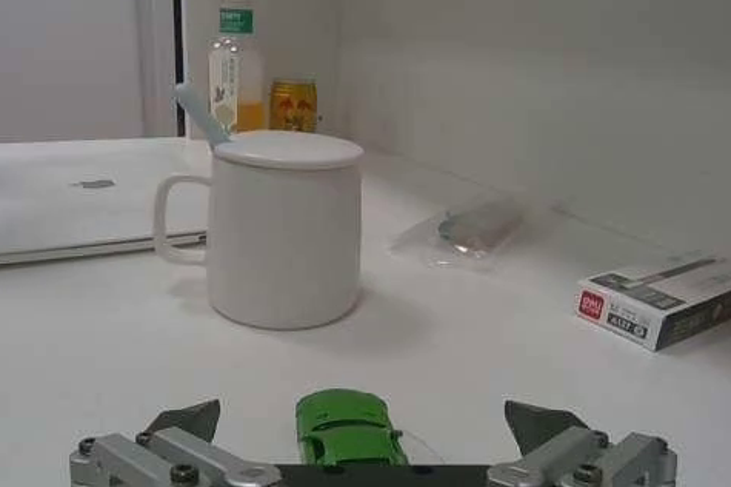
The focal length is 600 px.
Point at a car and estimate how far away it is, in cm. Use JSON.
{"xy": [350, 429], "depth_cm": 21.8}
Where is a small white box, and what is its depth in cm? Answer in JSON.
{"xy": [673, 301], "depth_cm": 34.8}
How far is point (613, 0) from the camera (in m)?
0.520
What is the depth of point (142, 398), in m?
0.268
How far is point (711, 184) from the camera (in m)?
0.470
